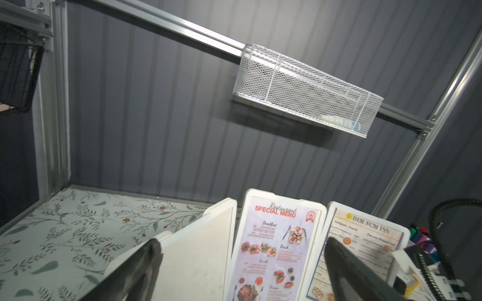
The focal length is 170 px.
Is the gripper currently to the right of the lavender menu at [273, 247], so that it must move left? nope
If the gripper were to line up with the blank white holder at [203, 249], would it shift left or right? Looks like left.
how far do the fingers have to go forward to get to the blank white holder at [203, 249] I'd say 7.3 cm.
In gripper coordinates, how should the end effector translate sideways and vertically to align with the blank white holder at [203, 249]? Shift 4.7 cm to the left and 11.1 cm down.
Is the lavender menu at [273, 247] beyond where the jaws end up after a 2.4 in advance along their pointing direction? yep
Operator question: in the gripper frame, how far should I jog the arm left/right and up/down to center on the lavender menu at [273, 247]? Aligning the claw with the lavender menu at [273, 247] in the end effector's frame takes 6.0 cm to the right and 19.9 cm down.
